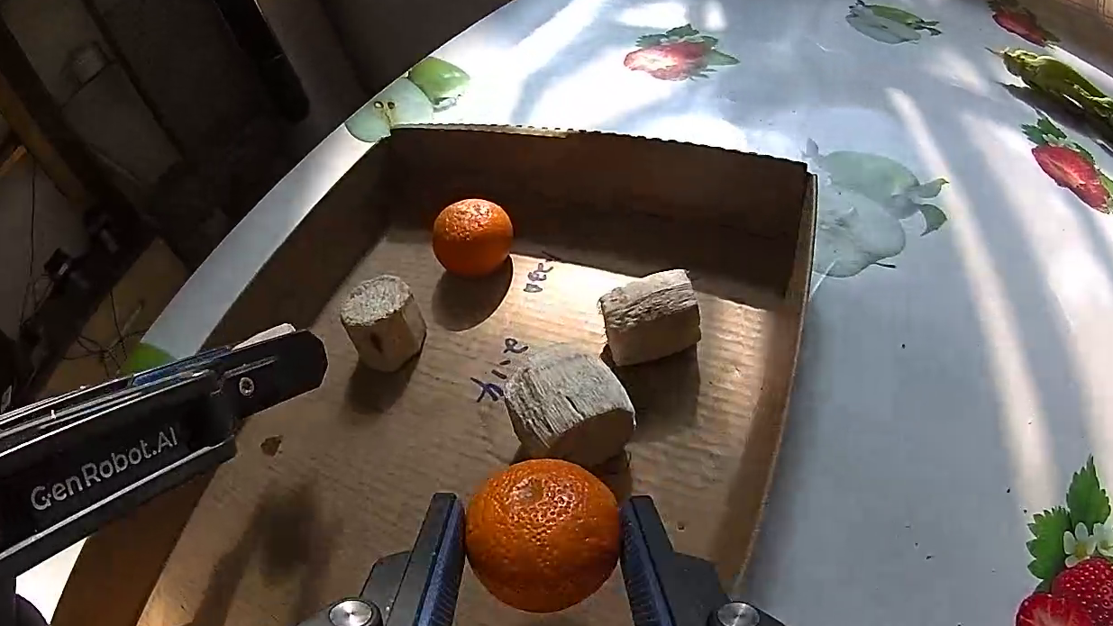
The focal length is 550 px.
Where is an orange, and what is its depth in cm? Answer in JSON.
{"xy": [542, 525], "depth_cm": 10.7}
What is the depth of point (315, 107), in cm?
161.2
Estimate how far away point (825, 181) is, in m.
0.219
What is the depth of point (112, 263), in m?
1.271
